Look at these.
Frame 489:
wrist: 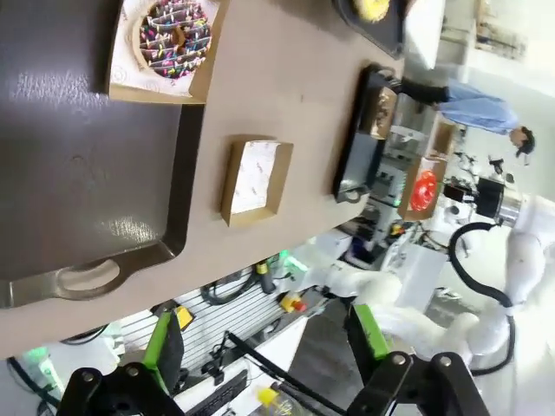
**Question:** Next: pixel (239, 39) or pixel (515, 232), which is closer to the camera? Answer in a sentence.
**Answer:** Comparing how far pixel (239, 39) and pixel (515, 232) are from the camera, the nearer is pixel (239, 39).

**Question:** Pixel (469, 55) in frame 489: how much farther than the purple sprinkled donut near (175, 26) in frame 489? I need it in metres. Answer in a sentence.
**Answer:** The depth gap between the purple sprinkled donut near (175, 26) in frame 489 and the farther pixel (469, 55) in frame 489 is 2.76 metres.

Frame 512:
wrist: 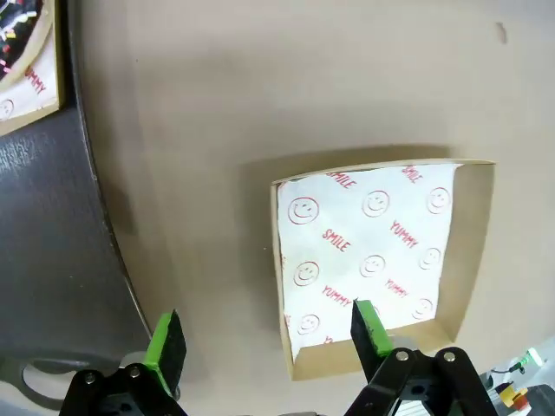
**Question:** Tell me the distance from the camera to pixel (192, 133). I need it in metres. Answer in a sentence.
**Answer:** The distance between the camera and pixel (192, 133) comes out to 0.16 metres.

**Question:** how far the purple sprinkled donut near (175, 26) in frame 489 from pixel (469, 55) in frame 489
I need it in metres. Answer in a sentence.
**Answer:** The direct distance between the purple sprinkled donut near (175, 26) in frame 489 and pixel (469, 55) in frame 489 works out to 4.18 metres.

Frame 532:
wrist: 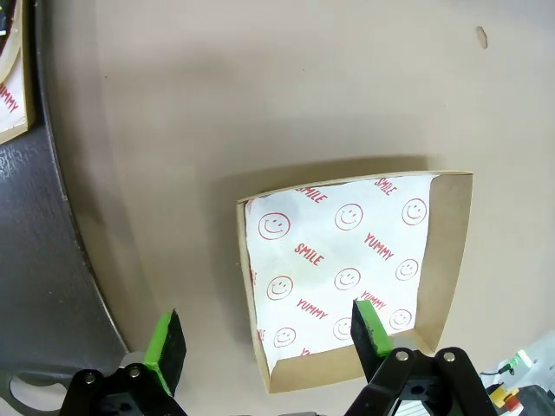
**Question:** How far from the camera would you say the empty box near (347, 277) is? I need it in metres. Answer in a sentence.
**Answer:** From the viewpoint of this photo, the empty box near (347, 277) is 0.20 metres away.

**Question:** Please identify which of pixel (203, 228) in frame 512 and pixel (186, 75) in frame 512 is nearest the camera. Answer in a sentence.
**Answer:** From the camera's viewpoint, the closer of pixel (203, 228) in frame 512 and pixel (186, 75) in frame 512 is pixel (186, 75) in frame 512.

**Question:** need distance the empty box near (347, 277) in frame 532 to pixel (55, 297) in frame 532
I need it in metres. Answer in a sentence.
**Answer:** In the real scene, the empty box near (347, 277) in frame 532 and pixel (55, 297) in frame 532 are separated by 0.20 metres, point to point.

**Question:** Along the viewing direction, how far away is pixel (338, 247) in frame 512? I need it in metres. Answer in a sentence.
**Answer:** The z-distance from the camera to pixel (338, 247) in frame 512 is 0.19 metres.

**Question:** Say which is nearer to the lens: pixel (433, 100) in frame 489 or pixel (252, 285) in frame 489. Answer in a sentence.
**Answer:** Between pixel (433, 100) in frame 489 and pixel (252, 285) in frame 489, the one closer to the camera is pixel (252, 285) in frame 489.

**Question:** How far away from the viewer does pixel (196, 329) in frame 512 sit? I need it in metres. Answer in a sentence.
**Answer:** In camera coordinates, pixel (196, 329) in frame 512 has a depth of 0.21 metres.

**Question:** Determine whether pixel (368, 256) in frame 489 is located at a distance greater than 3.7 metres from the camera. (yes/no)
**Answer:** no

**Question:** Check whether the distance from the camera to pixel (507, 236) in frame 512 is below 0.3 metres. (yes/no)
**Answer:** yes

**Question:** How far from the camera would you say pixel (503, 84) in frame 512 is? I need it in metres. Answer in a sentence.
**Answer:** The range from the camera to pixel (503, 84) in frame 512 is 0.16 metres.

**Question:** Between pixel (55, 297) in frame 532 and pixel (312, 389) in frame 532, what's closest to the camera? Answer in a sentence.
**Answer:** In the comparison between pixel (55, 297) in frame 532 and pixel (312, 389) in frame 532, the closer to the camera is pixel (55, 297) in frame 532.

